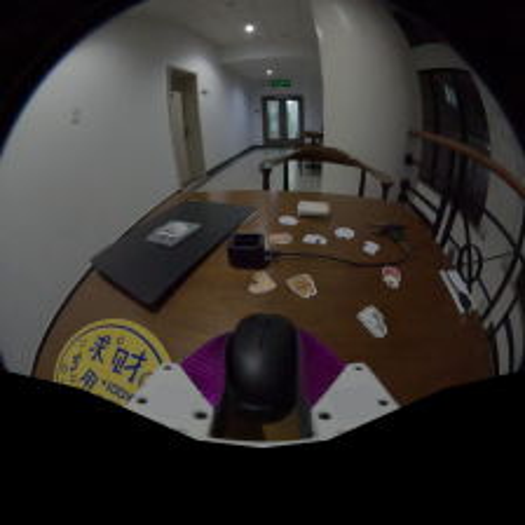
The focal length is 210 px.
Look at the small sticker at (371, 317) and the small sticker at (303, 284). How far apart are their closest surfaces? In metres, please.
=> 0.06 metres
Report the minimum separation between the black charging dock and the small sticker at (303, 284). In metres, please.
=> 0.04 metres
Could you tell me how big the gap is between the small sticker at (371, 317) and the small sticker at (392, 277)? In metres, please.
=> 0.05 metres
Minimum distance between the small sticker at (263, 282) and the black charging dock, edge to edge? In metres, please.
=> 0.01 metres
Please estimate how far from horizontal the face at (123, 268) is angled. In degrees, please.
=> 3°
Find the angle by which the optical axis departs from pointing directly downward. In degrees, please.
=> 51°
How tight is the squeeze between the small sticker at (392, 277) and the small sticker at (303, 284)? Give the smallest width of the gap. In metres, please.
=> 0.11 metres
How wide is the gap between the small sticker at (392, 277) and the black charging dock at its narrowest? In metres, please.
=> 0.17 metres
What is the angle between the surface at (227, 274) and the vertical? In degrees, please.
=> 90°
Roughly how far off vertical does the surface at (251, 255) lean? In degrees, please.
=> 9°
